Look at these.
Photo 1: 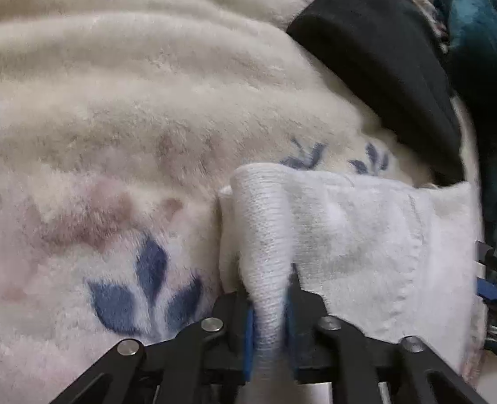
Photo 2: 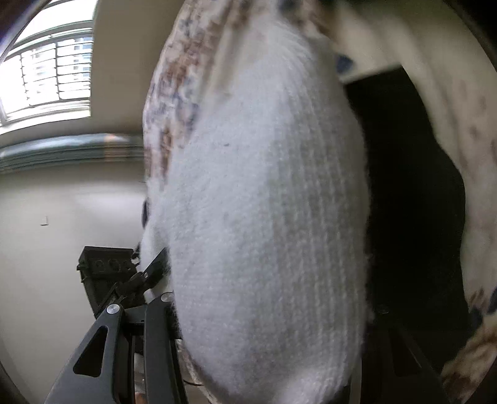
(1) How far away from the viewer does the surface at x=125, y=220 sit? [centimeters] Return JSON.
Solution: {"result_cm": 143.3}
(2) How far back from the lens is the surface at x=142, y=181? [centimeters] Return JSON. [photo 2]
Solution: {"result_cm": 163.9}
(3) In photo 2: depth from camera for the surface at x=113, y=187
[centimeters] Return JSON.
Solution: {"result_cm": 142.1}
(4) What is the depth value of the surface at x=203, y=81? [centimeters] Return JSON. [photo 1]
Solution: {"result_cm": 11.8}
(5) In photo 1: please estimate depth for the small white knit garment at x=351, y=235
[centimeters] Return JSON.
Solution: {"result_cm": 12.4}
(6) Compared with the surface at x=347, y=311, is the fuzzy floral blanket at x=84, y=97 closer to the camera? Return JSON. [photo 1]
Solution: {"result": true}
